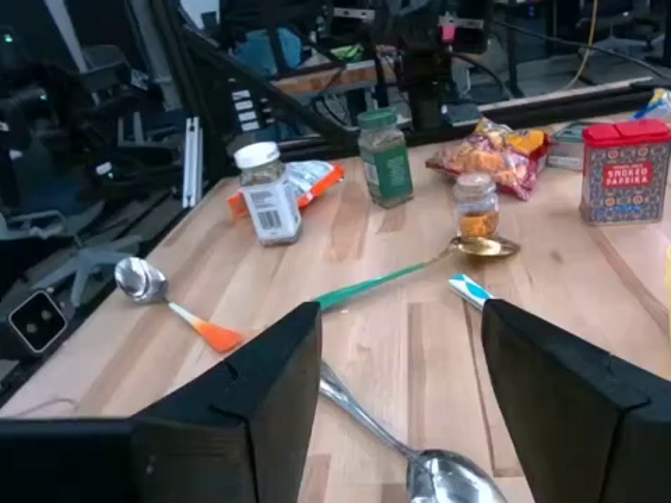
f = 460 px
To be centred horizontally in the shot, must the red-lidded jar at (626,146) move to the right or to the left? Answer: left
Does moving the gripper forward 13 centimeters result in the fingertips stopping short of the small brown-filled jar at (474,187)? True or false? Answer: true
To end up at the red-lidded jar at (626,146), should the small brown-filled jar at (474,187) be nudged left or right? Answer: right
